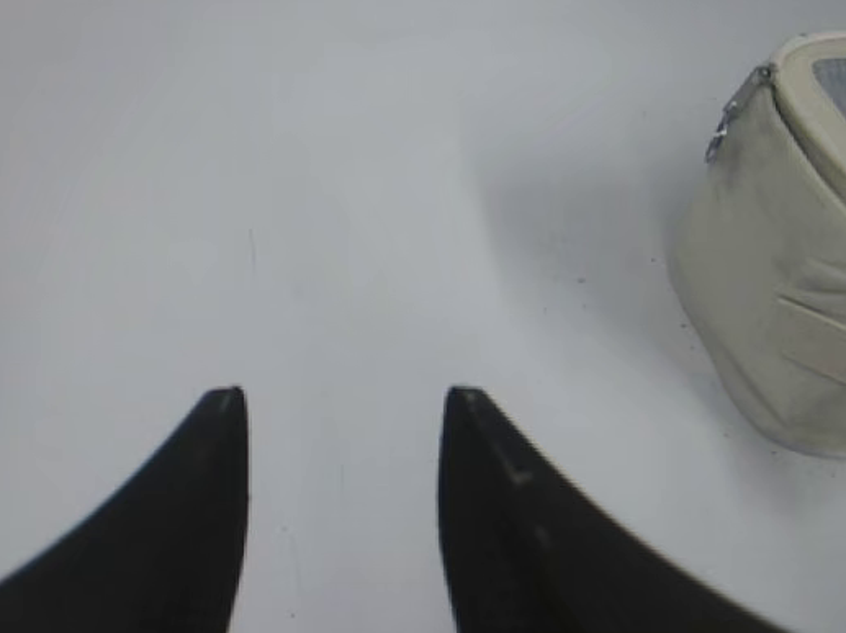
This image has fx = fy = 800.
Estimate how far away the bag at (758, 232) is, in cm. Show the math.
Actual span ≈ 17.6 cm
Edge pixels: (758, 66), (758, 429)
Span in the image = 429 − 66 = 363 px
Depth = focal length × actual span ÷ span in the image = 800 × 17.6 ÷ 363 = 38.8 cm
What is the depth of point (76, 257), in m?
0.48
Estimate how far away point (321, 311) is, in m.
0.45
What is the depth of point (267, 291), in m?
0.46
